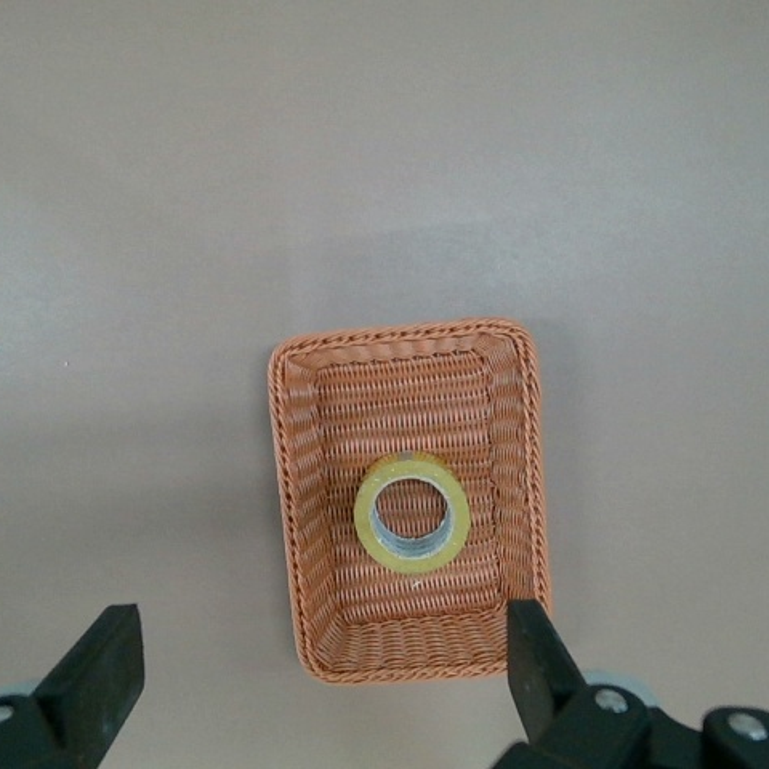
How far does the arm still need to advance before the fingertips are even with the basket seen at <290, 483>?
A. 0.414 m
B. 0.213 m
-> A
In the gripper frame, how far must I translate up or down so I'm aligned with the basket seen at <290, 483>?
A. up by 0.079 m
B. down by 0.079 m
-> B
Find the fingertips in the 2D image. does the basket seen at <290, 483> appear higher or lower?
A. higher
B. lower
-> A
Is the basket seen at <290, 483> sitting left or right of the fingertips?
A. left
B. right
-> A
